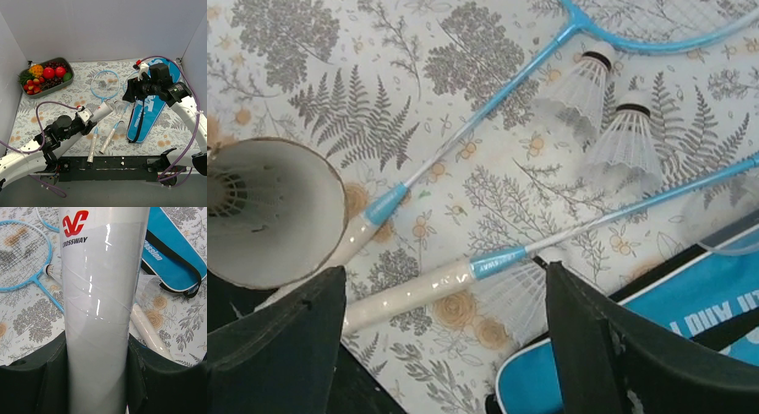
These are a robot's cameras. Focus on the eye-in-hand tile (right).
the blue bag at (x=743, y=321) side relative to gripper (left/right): right
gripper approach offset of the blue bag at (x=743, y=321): 80 mm
